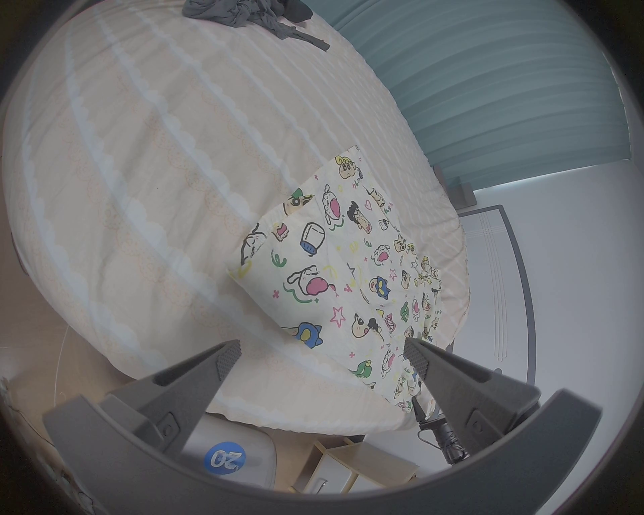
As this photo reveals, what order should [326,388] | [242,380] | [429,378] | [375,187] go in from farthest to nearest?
[375,187] → [326,388] → [242,380] → [429,378]

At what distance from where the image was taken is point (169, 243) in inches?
4.28

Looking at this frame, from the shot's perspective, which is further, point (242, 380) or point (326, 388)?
point (326, 388)

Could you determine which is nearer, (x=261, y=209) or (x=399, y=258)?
(x=261, y=209)

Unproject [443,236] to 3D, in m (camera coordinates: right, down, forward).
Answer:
(0.531, -0.091, 0.659)

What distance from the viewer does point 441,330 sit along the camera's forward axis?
526mm

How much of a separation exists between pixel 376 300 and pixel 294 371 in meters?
0.177

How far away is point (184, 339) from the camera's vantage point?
0.108m

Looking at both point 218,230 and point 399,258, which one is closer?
point 218,230

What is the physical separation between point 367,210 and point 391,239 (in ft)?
0.286

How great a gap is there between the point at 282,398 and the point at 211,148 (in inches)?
10.63

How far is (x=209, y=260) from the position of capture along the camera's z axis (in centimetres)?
13.0

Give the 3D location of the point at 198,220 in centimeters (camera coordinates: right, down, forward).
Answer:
(-10.4, -3.1, 12.8)

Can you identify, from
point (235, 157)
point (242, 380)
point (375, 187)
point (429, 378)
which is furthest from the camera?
point (375, 187)

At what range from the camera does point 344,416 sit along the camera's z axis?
210mm

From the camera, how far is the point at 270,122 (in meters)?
0.189

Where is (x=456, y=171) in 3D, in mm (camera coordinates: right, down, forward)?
(1243, -789, 1241)

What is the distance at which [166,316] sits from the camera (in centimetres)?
10.1

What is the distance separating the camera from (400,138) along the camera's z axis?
61.9 cm

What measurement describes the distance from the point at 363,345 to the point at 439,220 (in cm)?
72.3

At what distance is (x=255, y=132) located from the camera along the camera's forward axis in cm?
17.4

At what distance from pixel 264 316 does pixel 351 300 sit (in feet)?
0.351

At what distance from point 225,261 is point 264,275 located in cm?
3.8
